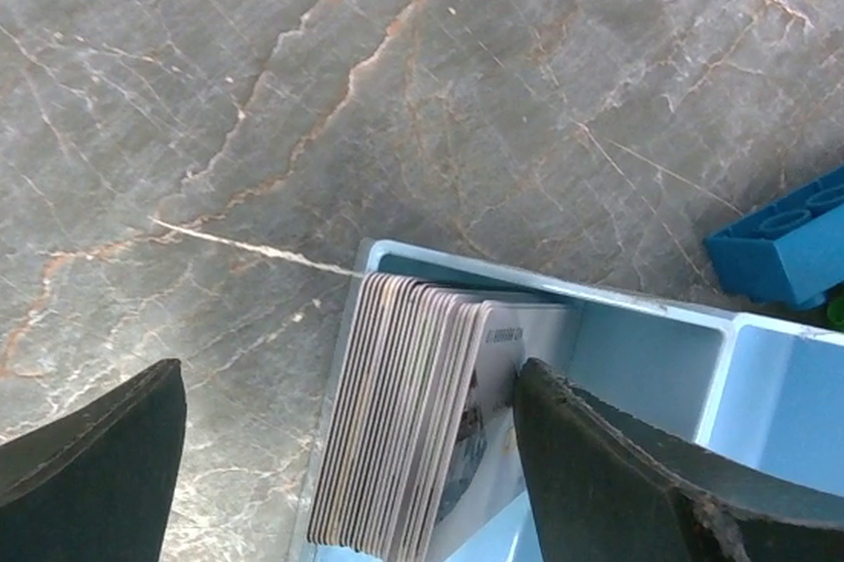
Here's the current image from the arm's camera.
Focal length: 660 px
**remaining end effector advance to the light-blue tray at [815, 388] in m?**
0.029

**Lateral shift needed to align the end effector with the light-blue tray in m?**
right: 0.149

